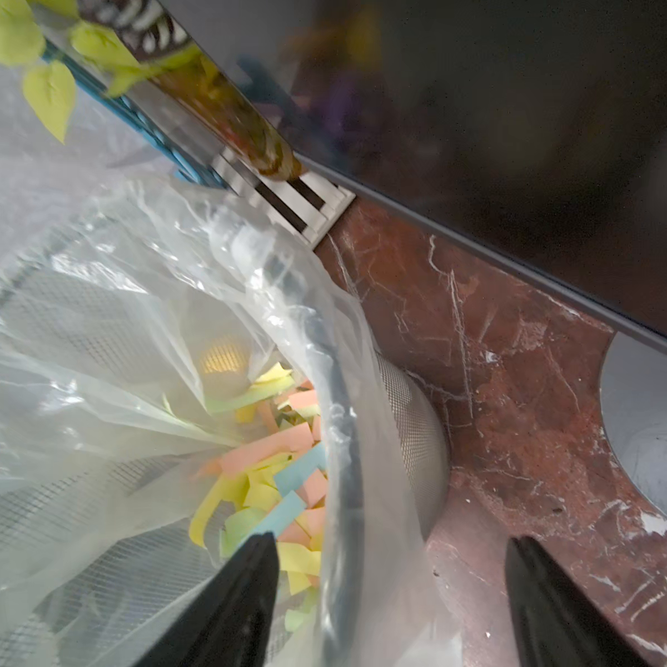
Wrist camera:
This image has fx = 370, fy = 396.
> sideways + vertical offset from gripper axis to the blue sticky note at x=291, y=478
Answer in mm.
The in-plane displacement from the gripper axis to the blue sticky note at x=291, y=478 amounts to 83 mm to the left and 151 mm down.
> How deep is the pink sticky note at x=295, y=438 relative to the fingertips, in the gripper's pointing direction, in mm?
184 mm more.
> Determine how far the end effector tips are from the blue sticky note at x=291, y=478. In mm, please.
Approximately 240 mm.
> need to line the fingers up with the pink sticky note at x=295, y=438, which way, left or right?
Hmm, left.
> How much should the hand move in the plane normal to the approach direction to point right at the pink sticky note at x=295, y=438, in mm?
Shift 81 mm to the left and 126 mm down.
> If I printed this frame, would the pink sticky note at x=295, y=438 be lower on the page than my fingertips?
No.
